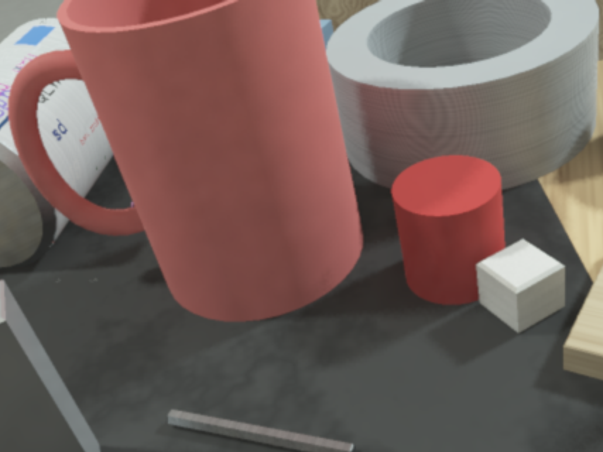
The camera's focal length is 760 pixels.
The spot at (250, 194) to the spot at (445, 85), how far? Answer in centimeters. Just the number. 9
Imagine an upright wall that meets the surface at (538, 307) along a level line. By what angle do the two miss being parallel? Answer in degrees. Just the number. 0
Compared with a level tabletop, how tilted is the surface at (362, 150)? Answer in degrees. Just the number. 90
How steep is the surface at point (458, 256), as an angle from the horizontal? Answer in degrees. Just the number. 90
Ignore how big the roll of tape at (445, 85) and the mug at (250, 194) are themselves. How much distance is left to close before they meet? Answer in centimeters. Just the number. 2
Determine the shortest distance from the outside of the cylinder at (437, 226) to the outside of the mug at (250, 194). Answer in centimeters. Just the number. 2
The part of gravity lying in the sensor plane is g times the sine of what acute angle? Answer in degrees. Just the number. 56
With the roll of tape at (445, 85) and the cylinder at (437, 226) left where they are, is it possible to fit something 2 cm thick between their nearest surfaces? yep
